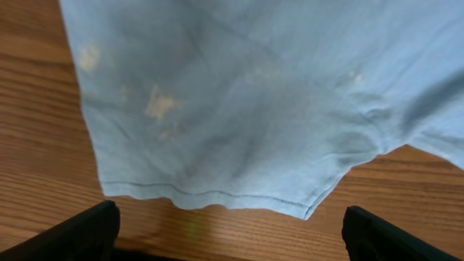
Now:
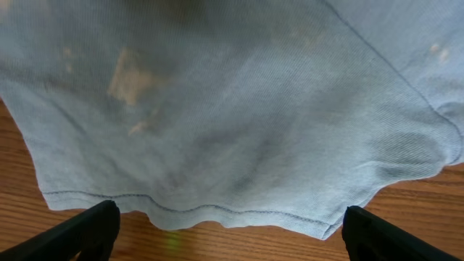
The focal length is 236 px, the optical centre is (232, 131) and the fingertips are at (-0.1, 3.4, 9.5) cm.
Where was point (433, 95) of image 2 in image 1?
[360, 104]
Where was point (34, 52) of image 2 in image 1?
[104, 89]
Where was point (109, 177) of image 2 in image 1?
[144, 170]
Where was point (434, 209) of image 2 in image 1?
[394, 193]
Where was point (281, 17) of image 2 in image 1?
[249, 62]
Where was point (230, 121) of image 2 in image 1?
[224, 128]
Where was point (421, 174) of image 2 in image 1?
[363, 161]
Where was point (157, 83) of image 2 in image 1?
[177, 105]
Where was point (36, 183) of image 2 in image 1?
[97, 176]
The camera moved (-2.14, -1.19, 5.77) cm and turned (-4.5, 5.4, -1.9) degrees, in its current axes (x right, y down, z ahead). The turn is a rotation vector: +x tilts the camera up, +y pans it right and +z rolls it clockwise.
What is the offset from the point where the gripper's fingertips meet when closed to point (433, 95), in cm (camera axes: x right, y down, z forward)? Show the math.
In image 1: (360, 104)
Lens distortion: small
With the camera's turn undone = (360, 104) rotated by (4.5, -5.4, 1.9) degrees = (335, 90)
Shift in x = 335 - 433 = -98 px
Pixels from centre = 335 - 232 = 103 px
Depth = (focal length × move right - pixels from centre × move ahead) / shift = (236 × (-2.14) - 103 × 5.77) / (-98) = (-505.04 - 594.31) / (-98) = -1099.35 / (-98) = 11.2 cm
Right of the camera ≈ 9.7 cm
Down from the camera ≈ -1.7 cm
From the fingertips = (right, down, depth) - fingertips = (9.7, -1.7, 11.2) - (-0.1, 3.4, 9.5) = (9.8, -5.1, 1.7) cm
Between the fingers? no
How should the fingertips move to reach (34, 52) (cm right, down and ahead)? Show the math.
In image 1: (104, 89)
Lens distortion: small
With the camera's turn undone = (104, 89) rotated by (4.5, -5.4, 1.9) degrees = (73, 61)
Shift in x = 73 - 34 = 39 px
Pixels from centre = 73 - 232 = -159 px
Depth = (focal length × move right - pixels from centre × move ahead) / shift = (236 × (-2.14) - (-159) × 5.77) / 39 = (-505.04 - (-917.43)) / 39 = 412.39 / 39 = 10.6 cm
Right of the camera = (x - centre x) × depth / focal length = (34 - 232) × 10.6 / 236 = -8.9 cm
Down from the camera = (y - centre y) × depth / focal length = (52 - 131) × 10.6 / 236 = -3.5 cm
From the fingertips = (right, down, depth) - fingertips = (-8.9, -3.5, 10.6) - (-0.1, 3.4, 9.5) = (-8.8, -6.9, 1.1) cm
Between the fingers? no
